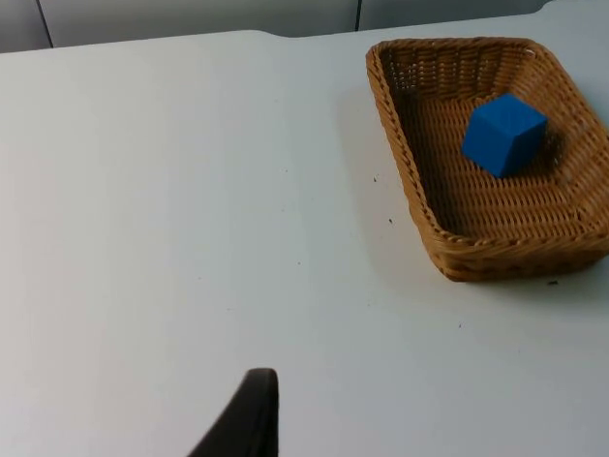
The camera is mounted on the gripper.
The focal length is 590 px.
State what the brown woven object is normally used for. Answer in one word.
storage

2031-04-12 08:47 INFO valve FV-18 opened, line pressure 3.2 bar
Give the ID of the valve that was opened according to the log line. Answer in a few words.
FV-18

Compute the depth of the spot at pixel (143, 121) in camera coordinates.
62.1cm

Which of the cube seen at (502, 135) and the spot at pixel (347, 369) is at the front, depth-wise?
the spot at pixel (347, 369)

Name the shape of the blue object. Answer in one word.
cube

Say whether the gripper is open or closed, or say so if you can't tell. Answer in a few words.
can't tell for sure

Along the viewing direction, how far away is the basket seen at (408, 170)?
48.7cm

For this photo, is the spot at pixel (505, 287) or the spot at pixel (501, 53) closer to the camera?
the spot at pixel (505, 287)

